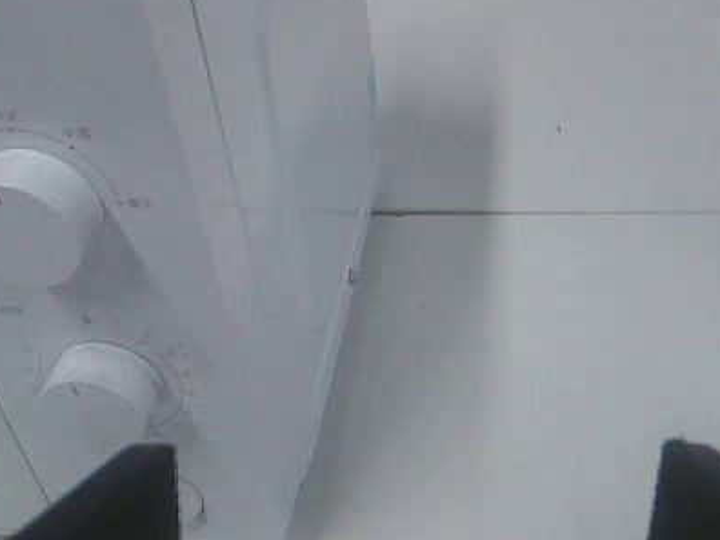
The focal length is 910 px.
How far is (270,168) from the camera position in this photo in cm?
32.5

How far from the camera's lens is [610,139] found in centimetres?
58.7

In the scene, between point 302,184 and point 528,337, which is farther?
point 528,337

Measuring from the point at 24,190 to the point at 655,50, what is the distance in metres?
0.548

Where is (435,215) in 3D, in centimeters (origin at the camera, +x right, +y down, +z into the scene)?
(4.6, -3.3, 54.5)

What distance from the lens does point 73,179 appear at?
0.839 ft

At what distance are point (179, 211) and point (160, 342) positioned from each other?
0.053 metres

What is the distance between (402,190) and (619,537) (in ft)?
0.875

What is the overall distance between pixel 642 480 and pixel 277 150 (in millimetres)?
209

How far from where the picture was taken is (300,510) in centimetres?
39.1

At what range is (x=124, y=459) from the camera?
0.112 metres

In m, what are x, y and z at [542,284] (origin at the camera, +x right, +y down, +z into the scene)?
(0.099, 0.008, 0.487)

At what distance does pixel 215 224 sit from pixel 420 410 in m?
0.188

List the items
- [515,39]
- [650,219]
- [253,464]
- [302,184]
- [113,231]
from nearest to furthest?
1. [113,231]
2. [253,464]
3. [302,184]
4. [650,219]
5. [515,39]

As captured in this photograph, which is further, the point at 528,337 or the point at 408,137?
the point at 408,137

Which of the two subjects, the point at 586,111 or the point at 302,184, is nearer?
the point at 302,184

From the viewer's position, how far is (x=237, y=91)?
0.291m

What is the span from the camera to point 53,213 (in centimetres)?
24.8

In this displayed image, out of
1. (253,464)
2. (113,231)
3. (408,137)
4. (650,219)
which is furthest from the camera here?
(408,137)

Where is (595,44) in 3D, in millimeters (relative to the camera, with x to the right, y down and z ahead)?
(181, -173, 691)

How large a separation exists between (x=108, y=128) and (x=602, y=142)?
40.6cm

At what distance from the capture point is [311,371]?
1.281 feet

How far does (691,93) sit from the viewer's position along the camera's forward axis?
62.1 centimetres
